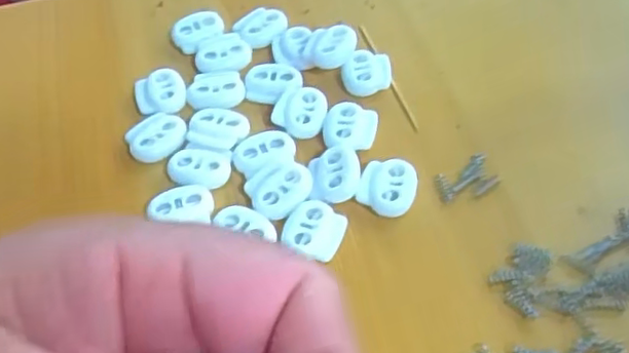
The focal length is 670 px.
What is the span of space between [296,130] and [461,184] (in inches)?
2.43

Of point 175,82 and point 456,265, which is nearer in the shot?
point 456,265

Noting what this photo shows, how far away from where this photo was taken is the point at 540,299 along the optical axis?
0.654 ft

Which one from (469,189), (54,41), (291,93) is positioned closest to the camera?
(469,189)

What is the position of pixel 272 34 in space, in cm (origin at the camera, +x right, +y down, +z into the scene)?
(-1.7, -5.9, 27.4)

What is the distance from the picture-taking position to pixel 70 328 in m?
0.11

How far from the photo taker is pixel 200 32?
27.5cm

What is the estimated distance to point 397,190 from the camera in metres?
0.22

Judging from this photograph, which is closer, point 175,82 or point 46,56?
point 175,82

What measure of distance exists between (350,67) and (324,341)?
0.17 metres

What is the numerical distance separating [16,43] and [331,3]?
14.9 centimetres

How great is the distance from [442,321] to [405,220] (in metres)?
0.04

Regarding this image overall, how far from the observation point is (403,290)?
20.6 cm

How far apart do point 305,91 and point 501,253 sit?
9.2 cm

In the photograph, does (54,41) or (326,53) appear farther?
(54,41)

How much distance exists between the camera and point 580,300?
19.8cm

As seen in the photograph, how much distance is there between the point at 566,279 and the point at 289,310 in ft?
0.40

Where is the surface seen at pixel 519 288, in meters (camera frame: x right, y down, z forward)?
(0.062, 0.034, 0.201)

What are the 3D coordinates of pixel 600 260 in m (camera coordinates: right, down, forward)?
(0.088, 0.026, 0.205)

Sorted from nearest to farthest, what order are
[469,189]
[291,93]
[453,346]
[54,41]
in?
[453,346], [469,189], [291,93], [54,41]

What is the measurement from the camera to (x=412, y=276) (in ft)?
0.68

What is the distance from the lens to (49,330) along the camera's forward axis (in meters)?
0.10

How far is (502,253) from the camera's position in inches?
8.28
